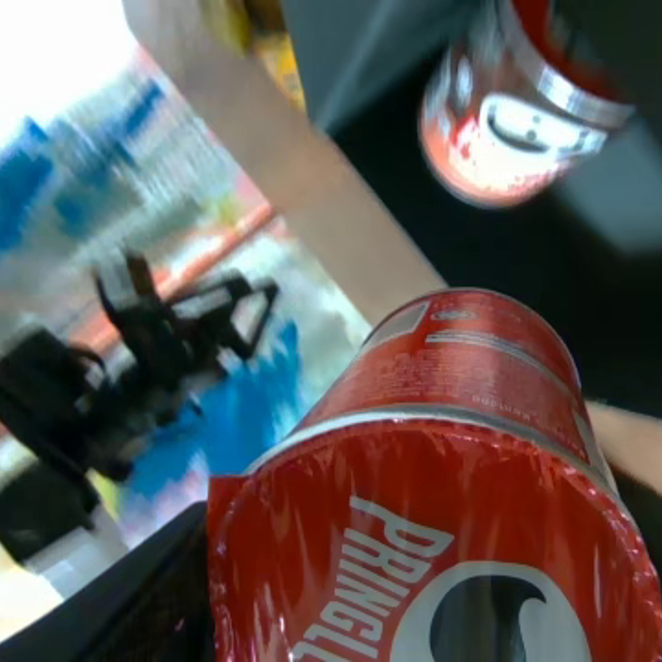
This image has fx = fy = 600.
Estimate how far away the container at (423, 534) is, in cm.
8.6
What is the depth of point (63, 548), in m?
0.46
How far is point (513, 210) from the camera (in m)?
0.35
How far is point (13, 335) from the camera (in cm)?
112.5
